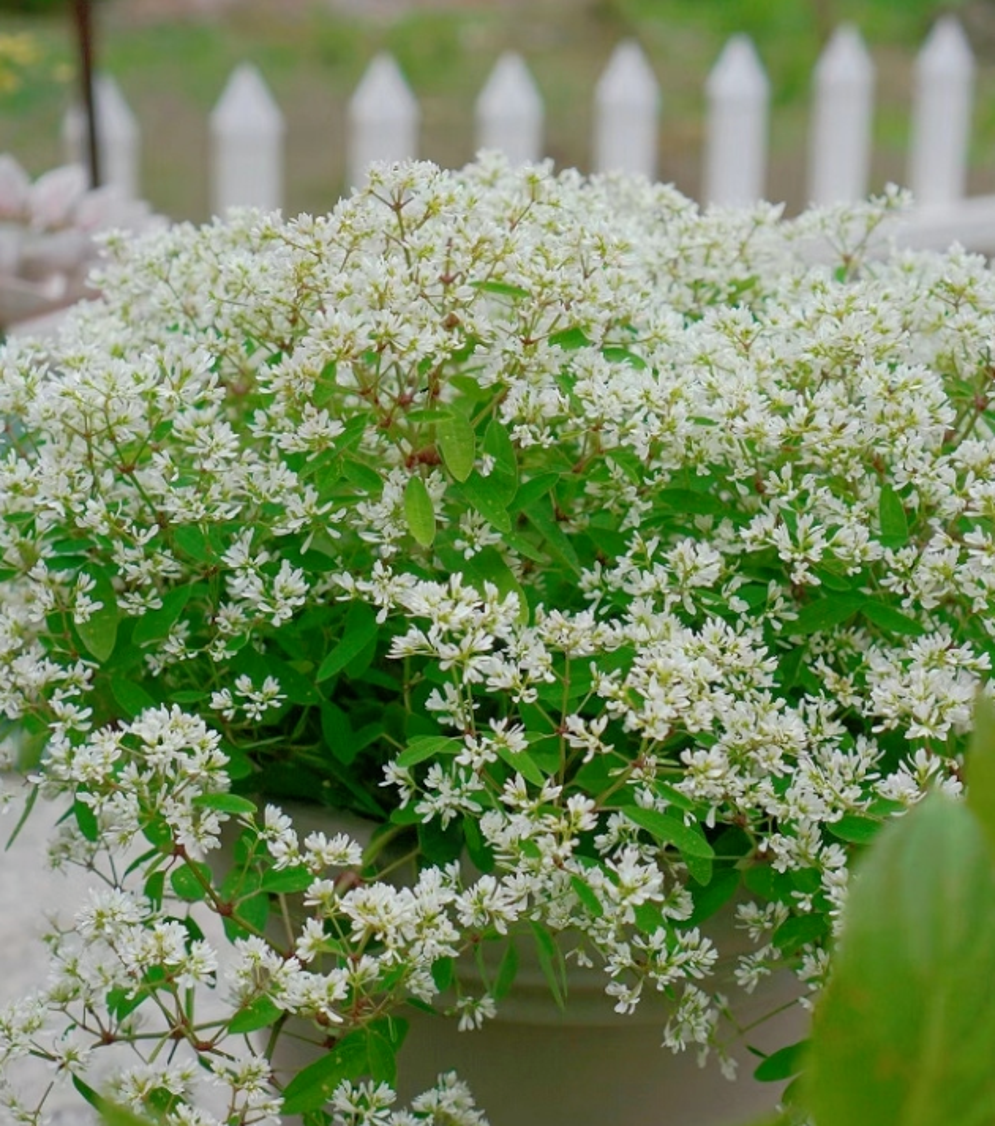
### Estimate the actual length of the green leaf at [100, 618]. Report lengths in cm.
2.9

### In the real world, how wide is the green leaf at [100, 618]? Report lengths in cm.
1.2

